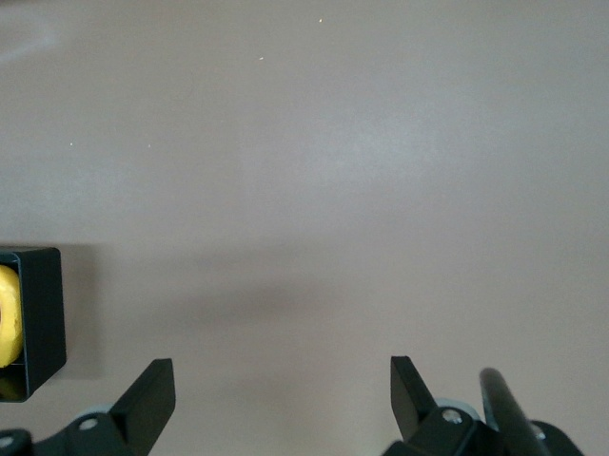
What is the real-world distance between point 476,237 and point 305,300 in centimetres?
31.1

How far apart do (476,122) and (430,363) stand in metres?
0.422

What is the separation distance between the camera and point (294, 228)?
24.94 inches

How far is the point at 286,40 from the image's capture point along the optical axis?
23.61 inches

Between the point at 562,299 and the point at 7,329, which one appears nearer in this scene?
the point at 7,329

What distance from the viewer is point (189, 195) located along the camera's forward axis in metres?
0.634

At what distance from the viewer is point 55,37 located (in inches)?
24.14

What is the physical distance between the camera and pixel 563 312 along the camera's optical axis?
2.071 feet

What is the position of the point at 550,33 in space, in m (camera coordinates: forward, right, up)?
(0.583, 0.389, 0.314)

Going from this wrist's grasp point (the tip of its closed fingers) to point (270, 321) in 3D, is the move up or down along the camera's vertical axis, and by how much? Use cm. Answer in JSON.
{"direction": "down", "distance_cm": 10.4}

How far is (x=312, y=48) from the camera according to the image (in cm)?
60.0

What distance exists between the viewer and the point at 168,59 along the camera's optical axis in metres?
0.610

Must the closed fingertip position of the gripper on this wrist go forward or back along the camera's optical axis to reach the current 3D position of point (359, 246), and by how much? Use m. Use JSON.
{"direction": "forward", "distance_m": 0.469}

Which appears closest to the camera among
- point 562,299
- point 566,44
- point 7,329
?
point 7,329

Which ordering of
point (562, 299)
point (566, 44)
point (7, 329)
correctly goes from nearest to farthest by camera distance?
1. point (7, 329)
2. point (566, 44)
3. point (562, 299)

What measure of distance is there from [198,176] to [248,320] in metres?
0.268

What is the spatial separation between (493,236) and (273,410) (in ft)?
1.635

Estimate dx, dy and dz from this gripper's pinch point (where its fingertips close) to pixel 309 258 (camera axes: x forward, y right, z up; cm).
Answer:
(47.4, 1.6, 0.9)

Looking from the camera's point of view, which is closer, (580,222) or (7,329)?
(7,329)

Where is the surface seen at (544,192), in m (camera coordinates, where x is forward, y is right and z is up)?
(0.611, 0.398, 0.062)

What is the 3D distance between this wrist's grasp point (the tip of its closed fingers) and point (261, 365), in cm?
53.6

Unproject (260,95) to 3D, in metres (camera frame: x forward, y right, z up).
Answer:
(0.611, -0.078, 0.223)

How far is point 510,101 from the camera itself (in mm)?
597

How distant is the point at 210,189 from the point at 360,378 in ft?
1.398

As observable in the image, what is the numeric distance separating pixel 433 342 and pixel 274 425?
1.071 ft

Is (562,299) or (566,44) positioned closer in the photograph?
(566,44)

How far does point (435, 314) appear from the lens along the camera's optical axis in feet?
2.101
